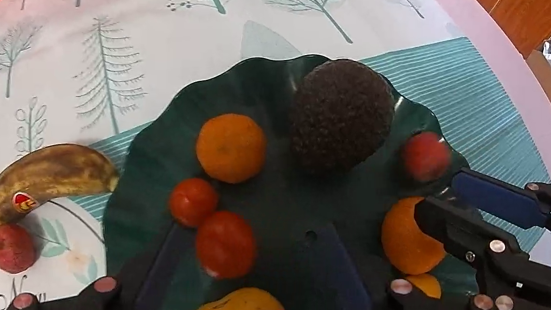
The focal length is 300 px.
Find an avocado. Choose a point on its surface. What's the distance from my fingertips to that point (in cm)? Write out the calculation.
Where the fingertips would meet: at (249, 229), depth ≈ 13.1 cm
Avocado: at (341, 114), depth ≈ 14.9 cm
Ahead = object depth - fingertip depth = 14.9 - 13.1 = 1.8 cm
Right of the fingertips ≈ 4.8 cm
Down from the fingertips ≈ -5.4 cm
Straight-line distance = √(ahead² + right² + down²) = √(1.8² + 4.8² + (-5.4)²) = 7.4 cm
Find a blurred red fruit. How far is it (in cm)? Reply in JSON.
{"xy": [425, 156], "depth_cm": 16.1}
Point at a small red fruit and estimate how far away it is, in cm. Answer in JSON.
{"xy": [11, 248], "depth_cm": 14.1}
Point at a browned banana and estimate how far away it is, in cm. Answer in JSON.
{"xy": [43, 182], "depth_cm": 15.6}
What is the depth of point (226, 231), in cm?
14.7
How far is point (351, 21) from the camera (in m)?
0.257
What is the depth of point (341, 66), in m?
0.155
